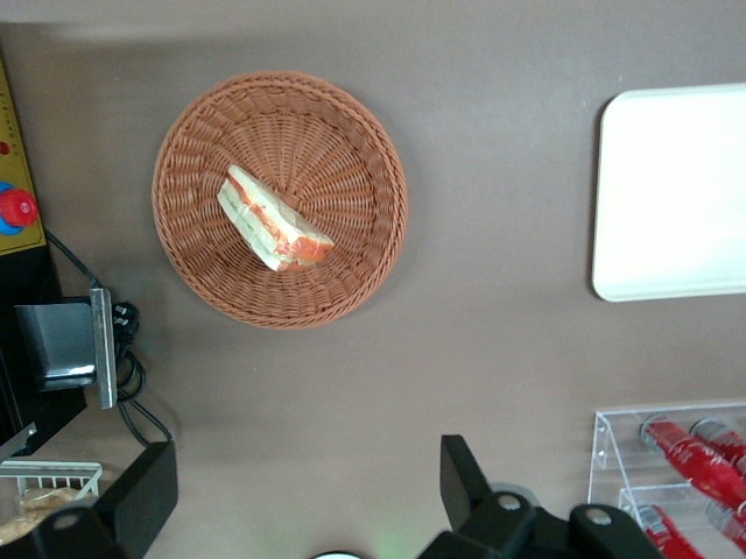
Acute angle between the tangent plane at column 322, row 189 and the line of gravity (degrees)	90°
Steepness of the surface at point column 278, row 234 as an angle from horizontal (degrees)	21°
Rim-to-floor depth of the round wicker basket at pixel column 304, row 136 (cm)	4.5 cm
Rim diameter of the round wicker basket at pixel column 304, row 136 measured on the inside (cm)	27.6 cm
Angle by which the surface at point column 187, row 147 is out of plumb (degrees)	31°
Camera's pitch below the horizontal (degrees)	78°
